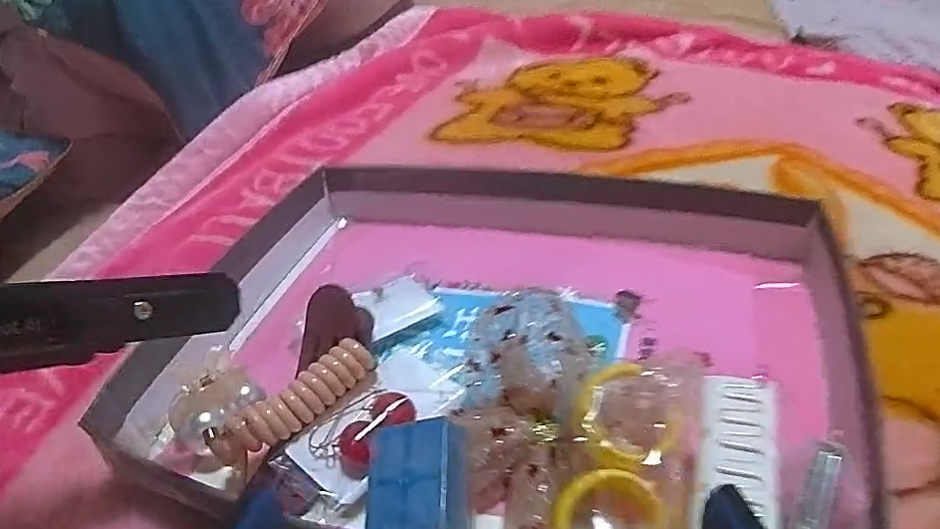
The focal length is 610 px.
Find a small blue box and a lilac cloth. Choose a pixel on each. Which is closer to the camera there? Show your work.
Small blue box: pixel (416, 506), depth ≈ 18.1 cm
Lilac cloth: pixel (908, 25), depth ≈ 67.9 cm
Comparison: 18.1 < 67.9
Closer to the camera: small blue box
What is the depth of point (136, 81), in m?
0.445
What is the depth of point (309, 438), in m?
0.231
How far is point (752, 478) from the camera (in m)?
0.170
